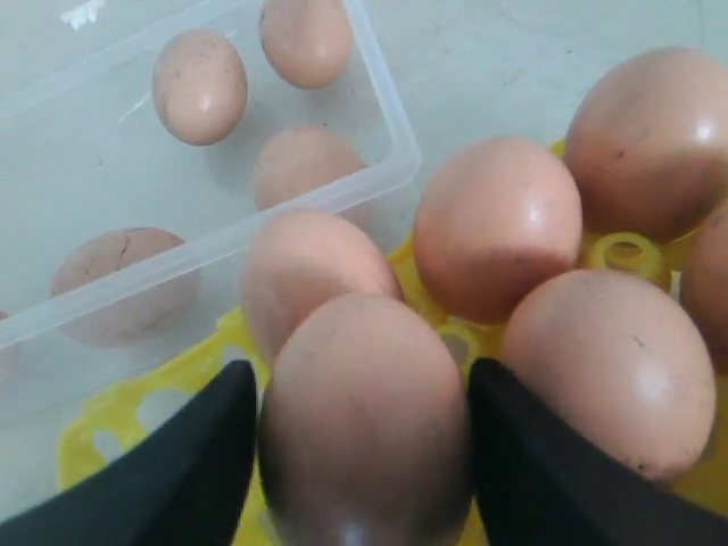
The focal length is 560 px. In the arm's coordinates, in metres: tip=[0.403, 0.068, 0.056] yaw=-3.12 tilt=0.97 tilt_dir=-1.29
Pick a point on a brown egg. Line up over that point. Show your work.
Brown egg: at (365, 429)
Where the gripper would land: (359, 397)
Offset right in the picture ≈ 0.010 m
Offset up in the picture ≈ -0.014 m
Picture right, in the arm's axes = (cos(yaw), sin(yaw)) = (cos(-3.12), sin(-3.12)) = (-1.000, -0.022)
Picture up, in the arm's axes = (-sin(yaw), cos(yaw)) = (0.022, -1.000)
Move = offset right * picture right + offset up * picture up = 0.010 * (-1.000, -0.022) + (-0.014) * (0.022, -1.000) = (-0.010, 0.014) m
Goal = tip + move = (0.403, 0.068) + (-0.010, 0.014) = (0.393, 0.082) m
Length of the move = sqrt((-0.010)^2 + 0.014^2) = 0.017 m
Lined up to begin with (within 0.02 m)? 0.017 < 0.02, so yes
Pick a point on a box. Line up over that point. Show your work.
Box: at (92, 165)
Where the gripper would land: (359, 397)
Offset right in the picture ≈ -0.182 m
Offset up in the picture ≈ 0.169 m
Picture right, in the arm's axes = (cos(yaw), sin(yaw)) = (cos(-3.12), sin(-3.12)) = (-1.000, -0.022)
Picture up, in the arm's axes = (-sin(yaw), cos(yaw)) = (0.022, -1.000)
Move = offset right * picture right + offset up * picture up = -0.182 * (-1.000, -0.022) + 0.169 * (0.022, -1.000) = (0.186, -0.165) m
Goal = tip + move = (0.403, 0.068) + (0.186, -0.165) = (0.589, -0.097) m
Length of the move = sqrt(0.186^2 + (-0.165)^2) = 0.249 m
Lined up to begin with (within 0.02 m)? 0.249 >= 0.02, so no
